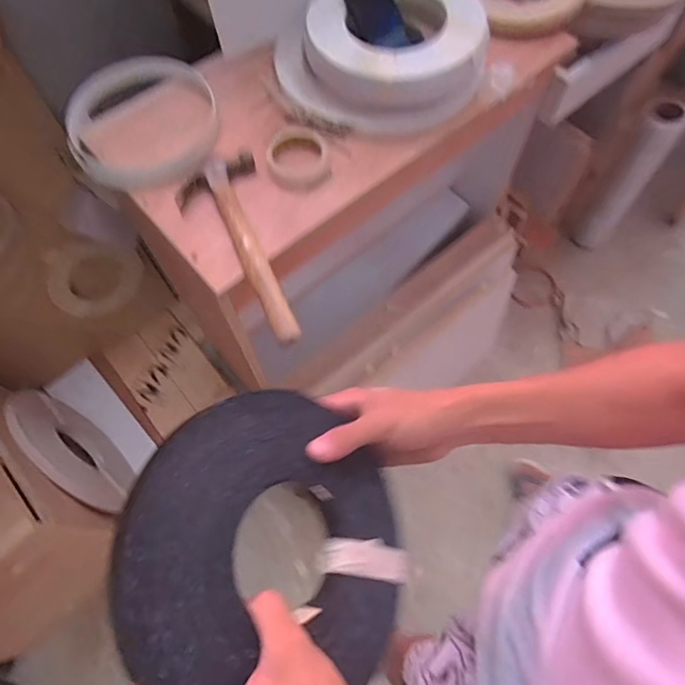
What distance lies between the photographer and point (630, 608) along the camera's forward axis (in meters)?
0.278

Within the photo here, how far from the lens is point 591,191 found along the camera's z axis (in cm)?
157.8

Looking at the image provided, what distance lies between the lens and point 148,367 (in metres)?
1.545

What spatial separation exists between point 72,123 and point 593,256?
163.1cm

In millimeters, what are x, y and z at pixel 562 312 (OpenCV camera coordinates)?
(770, -103, 1657)

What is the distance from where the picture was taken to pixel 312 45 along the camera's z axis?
753 mm

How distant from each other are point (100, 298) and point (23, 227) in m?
0.327

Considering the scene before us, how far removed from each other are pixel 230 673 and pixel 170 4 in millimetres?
1170

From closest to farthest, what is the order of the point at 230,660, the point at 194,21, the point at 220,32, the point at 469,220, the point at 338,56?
the point at 230,660 < the point at 338,56 < the point at 220,32 < the point at 194,21 < the point at 469,220

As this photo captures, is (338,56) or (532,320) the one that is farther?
(532,320)

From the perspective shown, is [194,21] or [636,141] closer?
[194,21]

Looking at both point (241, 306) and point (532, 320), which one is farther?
point (532, 320)

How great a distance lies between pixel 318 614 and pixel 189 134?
72.6 cm

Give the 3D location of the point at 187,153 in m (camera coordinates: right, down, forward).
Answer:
(-0.245, -0.299, 0.754)

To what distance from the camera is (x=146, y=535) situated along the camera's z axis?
0.871 ft

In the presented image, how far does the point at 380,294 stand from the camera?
3.872ft

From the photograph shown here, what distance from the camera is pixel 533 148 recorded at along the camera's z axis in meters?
1.415

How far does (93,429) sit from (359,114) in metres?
1.140

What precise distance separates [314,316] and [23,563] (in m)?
0.767

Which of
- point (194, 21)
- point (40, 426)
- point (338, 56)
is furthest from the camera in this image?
point (40, 426)

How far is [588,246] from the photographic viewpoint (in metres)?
1.759

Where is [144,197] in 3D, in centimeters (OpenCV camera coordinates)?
(-29.7, -21.7, 71.0)

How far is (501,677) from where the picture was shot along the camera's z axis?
0.453 meters
